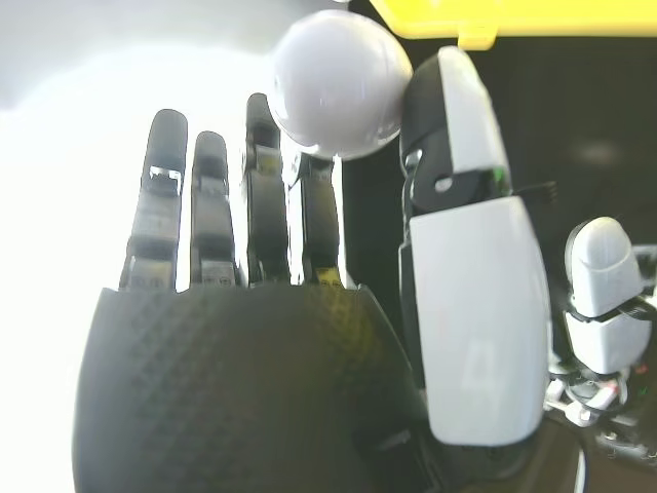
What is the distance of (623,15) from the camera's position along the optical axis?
154mm

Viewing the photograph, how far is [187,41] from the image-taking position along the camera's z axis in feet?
1.031

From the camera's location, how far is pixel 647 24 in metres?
0.151

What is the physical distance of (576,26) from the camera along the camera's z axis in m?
0.170

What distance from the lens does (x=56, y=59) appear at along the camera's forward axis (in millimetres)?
254

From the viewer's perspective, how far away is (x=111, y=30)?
27.4 centimetres

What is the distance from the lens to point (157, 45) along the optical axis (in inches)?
11.79

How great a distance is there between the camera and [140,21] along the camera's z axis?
0.286 meters

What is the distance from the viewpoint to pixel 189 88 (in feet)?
1.072
